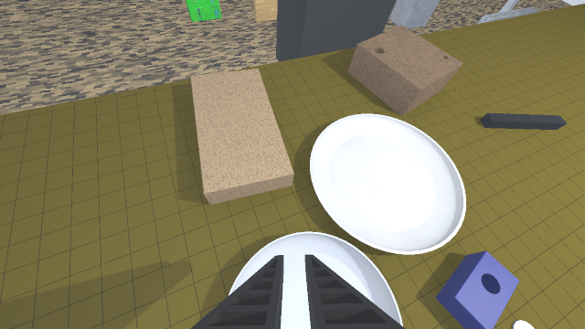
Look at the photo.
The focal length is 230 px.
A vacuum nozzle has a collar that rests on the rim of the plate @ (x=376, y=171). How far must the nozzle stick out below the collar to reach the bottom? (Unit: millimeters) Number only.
15
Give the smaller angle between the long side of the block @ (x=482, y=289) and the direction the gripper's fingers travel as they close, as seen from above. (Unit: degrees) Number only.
38
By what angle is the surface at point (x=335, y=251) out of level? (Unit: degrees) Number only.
33
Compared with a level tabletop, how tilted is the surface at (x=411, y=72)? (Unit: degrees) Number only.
0
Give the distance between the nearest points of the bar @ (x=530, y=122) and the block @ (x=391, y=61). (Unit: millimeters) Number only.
79
